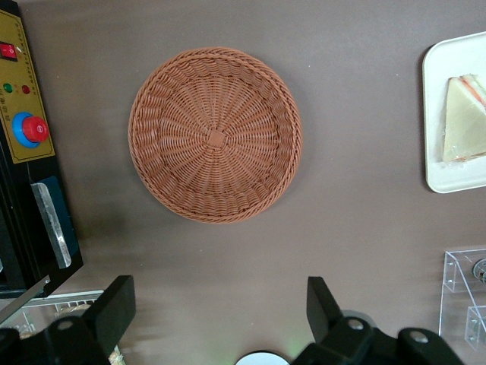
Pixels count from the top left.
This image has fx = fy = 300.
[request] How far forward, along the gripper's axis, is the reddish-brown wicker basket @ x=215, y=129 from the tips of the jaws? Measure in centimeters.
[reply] 38.6 cm
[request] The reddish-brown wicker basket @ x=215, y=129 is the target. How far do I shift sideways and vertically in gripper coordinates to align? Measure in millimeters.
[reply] Left: 39 mm and up: 92 mm
